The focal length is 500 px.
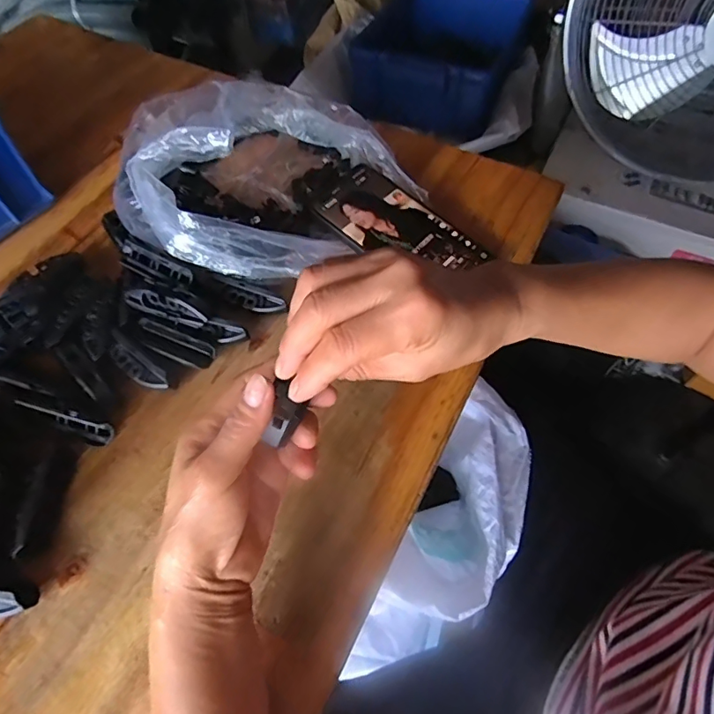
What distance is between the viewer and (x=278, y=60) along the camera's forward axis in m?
1.159

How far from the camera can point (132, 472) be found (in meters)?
0.353

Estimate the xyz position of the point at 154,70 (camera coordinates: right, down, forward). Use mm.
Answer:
(-255, -362, 619)

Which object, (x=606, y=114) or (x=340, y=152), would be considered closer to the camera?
(x=340, y=152)

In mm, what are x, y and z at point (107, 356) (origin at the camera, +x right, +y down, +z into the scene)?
(-187, -1, 379)

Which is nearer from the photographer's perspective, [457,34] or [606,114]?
[606,114]

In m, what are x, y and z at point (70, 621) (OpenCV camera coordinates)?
(-0.170, 0.158, 0.309)

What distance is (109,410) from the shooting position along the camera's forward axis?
36.6cm

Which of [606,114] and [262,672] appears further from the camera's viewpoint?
[606,114]

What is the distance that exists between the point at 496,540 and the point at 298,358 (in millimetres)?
326

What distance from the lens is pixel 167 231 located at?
1.220 feet

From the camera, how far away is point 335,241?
0.431 meters

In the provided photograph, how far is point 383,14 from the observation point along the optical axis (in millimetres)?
941

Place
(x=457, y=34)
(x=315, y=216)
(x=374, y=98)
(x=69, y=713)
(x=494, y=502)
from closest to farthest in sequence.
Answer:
1. (x=69, y=713)
2. (x=315, y=216)
3. (x=494, y=502)
4. (x=374, y=98)
5. (x=457, y=34)

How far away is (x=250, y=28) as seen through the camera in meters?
1.100

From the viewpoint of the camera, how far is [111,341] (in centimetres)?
38.4

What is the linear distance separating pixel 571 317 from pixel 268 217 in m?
0.290

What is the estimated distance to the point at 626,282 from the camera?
1.006 ft

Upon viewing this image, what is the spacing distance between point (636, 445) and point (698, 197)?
50.7 centimetres

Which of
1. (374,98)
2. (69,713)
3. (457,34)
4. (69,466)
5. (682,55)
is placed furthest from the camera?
(457,34)

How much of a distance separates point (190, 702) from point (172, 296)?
26.1 centimetres

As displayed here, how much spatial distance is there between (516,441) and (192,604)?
0.387m

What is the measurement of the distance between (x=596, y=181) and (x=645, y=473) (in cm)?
62.1
